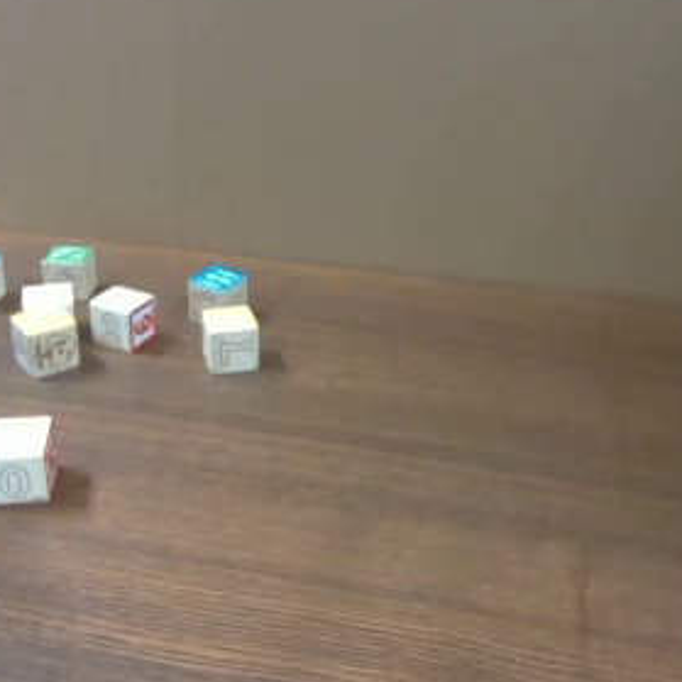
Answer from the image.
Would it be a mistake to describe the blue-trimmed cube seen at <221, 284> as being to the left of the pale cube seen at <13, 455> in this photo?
yes

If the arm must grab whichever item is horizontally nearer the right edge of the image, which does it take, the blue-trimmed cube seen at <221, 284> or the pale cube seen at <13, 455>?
the blue-trimmed cube

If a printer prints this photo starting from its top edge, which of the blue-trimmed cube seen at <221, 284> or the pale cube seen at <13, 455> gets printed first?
the blue-trimmed cube

